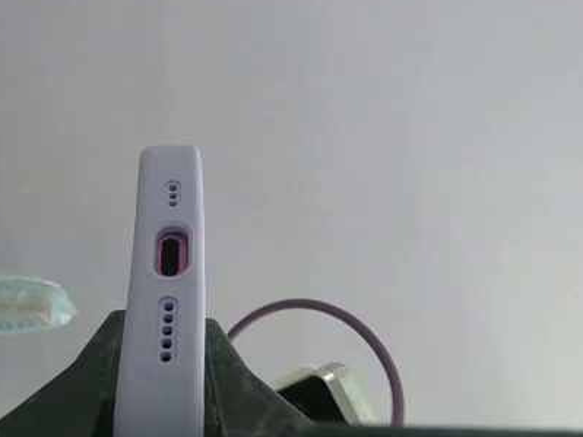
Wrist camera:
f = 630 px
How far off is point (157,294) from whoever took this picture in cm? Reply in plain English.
Depth: 9.8 cm.
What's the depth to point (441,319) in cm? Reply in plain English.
About 88.4 cm.
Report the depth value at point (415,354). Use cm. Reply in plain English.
88.9 cm, roughly.
